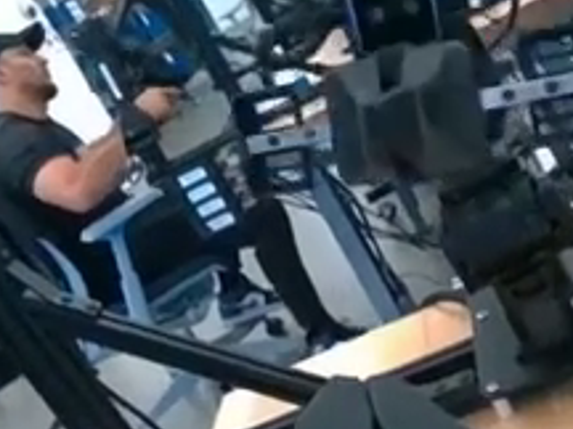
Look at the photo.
[request] how far is the spot at [200, 120] from the spot at [393, 271] in real life
[reply] 0.60 metres
[request] the depth at the spot at [407, 342]?
[reply] 0.77 metres
[request] How far away does the spot at [200, 120] sit from the point where this was shot?
[reply] 2.14 metres
